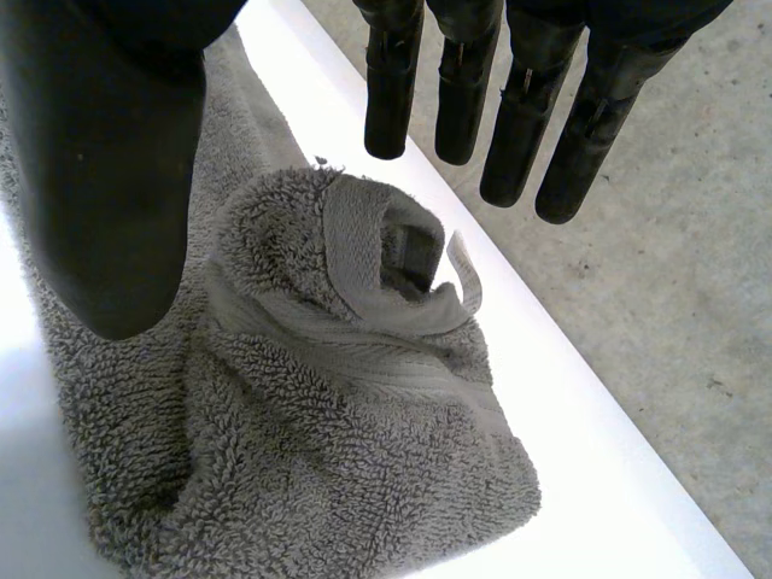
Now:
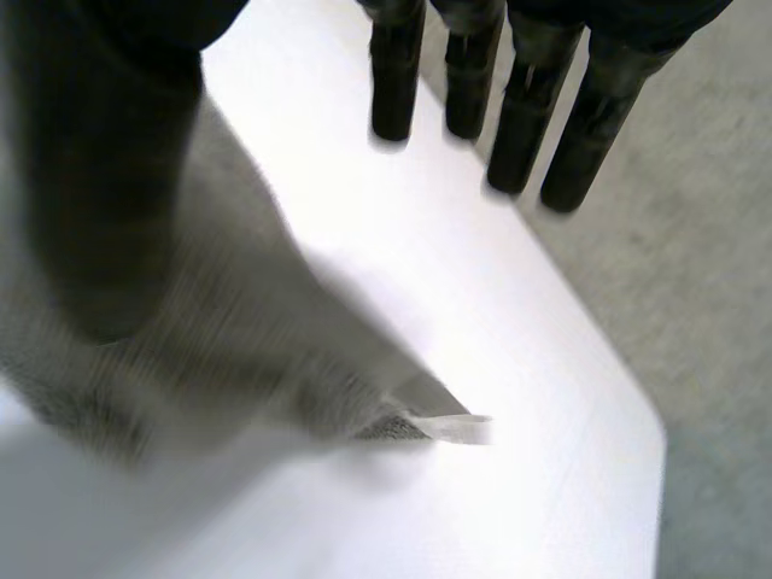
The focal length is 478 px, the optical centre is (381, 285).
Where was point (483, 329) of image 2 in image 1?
[583, 503]
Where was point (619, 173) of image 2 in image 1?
[689, 313]
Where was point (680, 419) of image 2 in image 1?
out of view
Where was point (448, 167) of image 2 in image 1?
[511, 306]
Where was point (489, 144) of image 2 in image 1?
[543, 279]
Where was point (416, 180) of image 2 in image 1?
[490, 325]
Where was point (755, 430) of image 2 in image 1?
out of view
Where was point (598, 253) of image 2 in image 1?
[672, 397]
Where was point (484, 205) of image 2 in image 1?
[550, 346]
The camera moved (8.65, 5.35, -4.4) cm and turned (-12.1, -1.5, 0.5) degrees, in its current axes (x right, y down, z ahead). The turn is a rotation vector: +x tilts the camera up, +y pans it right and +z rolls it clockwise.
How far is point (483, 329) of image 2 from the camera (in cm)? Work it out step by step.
In image 1: (583, 503)
Lens distortion: small
Without the rotation = (583, 503) rotated by (12.1, 1.5, -0.5) degrees = (585, 390)
Parallax in x = 585 - 483 = 102 px
Pixels from centre = 585 - 381 = 204 px
Depth = (focal length · move right - pixels from centre · move ahead) / parallax = (478 · 8.65 - 204 · (-4.4)) / 102 = (4134.7 - (-897.6)) / 102 = 5032.3 / 102 = 49.3 cm
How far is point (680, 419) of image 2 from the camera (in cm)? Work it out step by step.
In image 1: out of view, so can't triangulate
Depth ≈ 63.4 cm
